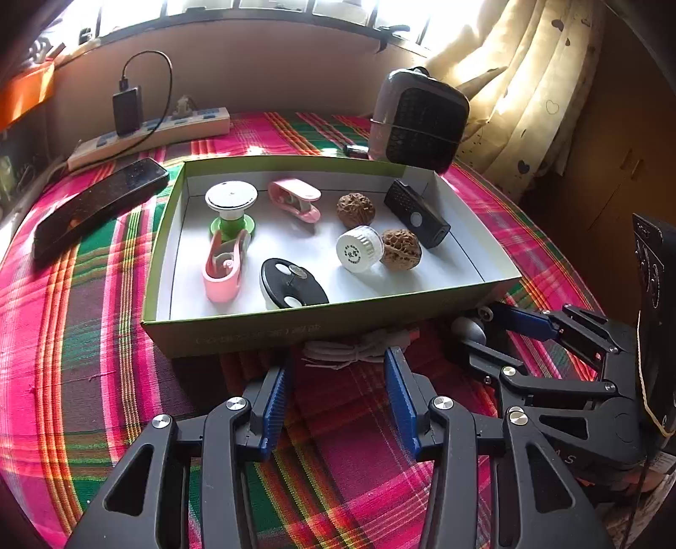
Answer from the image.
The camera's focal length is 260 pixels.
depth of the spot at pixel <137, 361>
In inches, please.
Maybe 4.1 inches.
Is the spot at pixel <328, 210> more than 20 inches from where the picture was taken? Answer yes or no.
No
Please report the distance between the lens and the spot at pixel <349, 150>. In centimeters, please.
The spot at pixel <349, 150> sits about 30.6 centimeters away.
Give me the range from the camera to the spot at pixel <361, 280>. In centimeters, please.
Somewhere near 17.0 centimeters.
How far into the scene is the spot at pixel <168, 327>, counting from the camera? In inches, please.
3.5 inches or so.
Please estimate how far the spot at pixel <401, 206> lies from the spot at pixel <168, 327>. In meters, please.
It comes to 0.201 meters.
